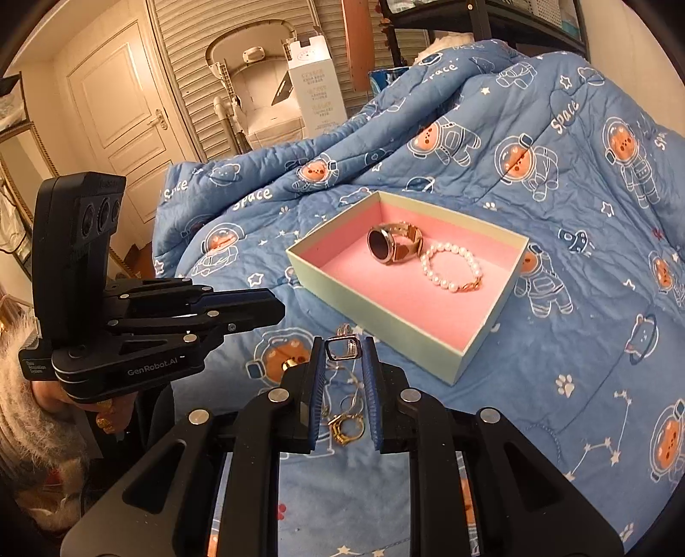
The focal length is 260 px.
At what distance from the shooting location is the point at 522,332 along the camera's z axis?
19.0 cm

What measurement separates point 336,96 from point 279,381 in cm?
64.7

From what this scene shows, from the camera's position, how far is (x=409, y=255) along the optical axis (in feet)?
0.93

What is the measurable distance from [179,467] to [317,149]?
1.579 ft

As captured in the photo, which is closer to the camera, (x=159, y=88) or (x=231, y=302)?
(x=231, y=302)

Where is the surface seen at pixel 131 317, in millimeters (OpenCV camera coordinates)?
(-136, 27, 128)

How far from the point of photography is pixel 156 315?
151 mm

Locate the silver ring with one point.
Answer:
[343, 347]

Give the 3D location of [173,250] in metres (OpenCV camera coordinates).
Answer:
(-0.312, -0.049, 0.416)

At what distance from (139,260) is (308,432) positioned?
8.049 ft

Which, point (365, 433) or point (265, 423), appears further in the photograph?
point (365, 433)

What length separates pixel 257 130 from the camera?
3.573 ft

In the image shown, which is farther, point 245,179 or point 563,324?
point 245,179

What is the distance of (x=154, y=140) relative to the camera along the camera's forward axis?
1.49m

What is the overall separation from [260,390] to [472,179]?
1.265 ft

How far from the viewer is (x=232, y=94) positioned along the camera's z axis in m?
1.01

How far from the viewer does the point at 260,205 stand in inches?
16.11

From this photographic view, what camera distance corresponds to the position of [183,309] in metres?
0.16
